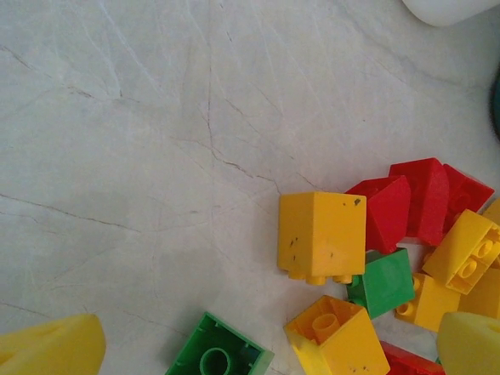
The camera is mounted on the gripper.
<question>Seen from the camera, is the motion left or right when the hand shifts sideways from where the upturned green brick at pixel 217,366 is to where the yellow brick at pixel 339,349 is?</question>
<answer>right</answer>
<question>Hauling the yellow brick at pixel 339,349 over to the upturned green brick at pixel 217,366, which side of the yellow brick at pixel 339,349 is the trailing side, right or left?</question>
<answer>right</answer>
